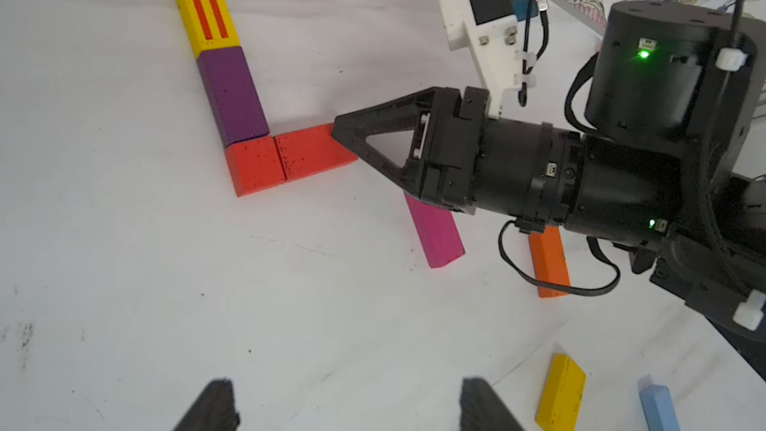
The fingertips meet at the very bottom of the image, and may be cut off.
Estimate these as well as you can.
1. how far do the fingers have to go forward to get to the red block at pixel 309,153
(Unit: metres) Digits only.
0.215
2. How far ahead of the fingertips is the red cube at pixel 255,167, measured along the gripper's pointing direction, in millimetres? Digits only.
190
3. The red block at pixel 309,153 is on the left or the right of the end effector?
left
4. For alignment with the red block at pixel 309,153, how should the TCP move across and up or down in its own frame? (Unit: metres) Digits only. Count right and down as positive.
-0.027, 0.056
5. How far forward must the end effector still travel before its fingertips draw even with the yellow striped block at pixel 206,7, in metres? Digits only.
0.247
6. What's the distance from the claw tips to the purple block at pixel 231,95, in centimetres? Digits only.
22.9
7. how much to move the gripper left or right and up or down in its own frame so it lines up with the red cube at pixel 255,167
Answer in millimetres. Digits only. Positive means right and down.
-59, 52
